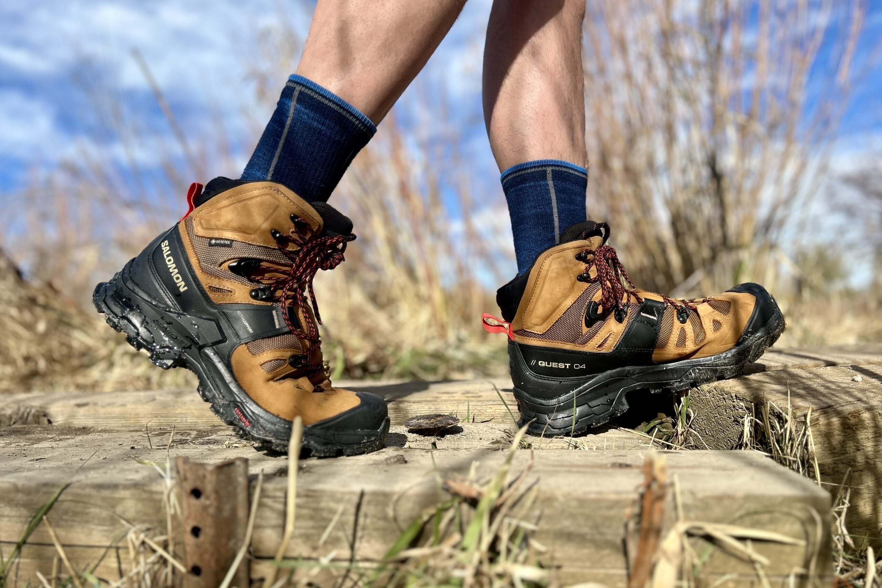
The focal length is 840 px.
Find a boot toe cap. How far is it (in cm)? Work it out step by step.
Position in the image: (358, 415)
Opposite edges: (312, 427), (386, 406)
Span in the image = sqrt((386 - 312)^2 + (427 - 406)^2) = 77 px
True span ≈ 6.9 cm
Depth = focal length * true span / span in the image = 840 * 6.9 / 77 = 75.3 cm
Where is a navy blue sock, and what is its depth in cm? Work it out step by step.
Position in the image: (309, 140)
Opposite edges: (273, 181), (345, 101)
Span in the image = sqrt((345 - 273)^2 + (181 - 101)^2) = 108 px
True span ≈ 10.3 cm
Depth = focal length * true span / span in the image = 840 * 10.3 / 108 = 80.1 cm
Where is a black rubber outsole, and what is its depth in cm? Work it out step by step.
Position in the image: (222, 403)
Opposite edges: (93, 297), (373, 451)
Span in the image = sqrt((373 - 93)^2 + (451 - 297)^2) = 320 px
True span ≈ 30.4 cm
Depth = focal length * true span / span in the image = 840 * 30.4 / 320 = 79.8 cm
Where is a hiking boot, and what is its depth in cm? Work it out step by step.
Position in the image: (615, 334)
Opposite edges: (490, 331), (781, 329)
Span in the image = sqrt((781 - 490)^2 + (331 - 329)^2) = 291 px
True span ≈ 31.0 cm
Depth = focal length * true span / span in the image = 840 * 31.0 / 291 = 89.5 cm
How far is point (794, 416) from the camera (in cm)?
76.0
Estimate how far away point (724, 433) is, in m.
0.846
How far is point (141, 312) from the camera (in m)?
0.816
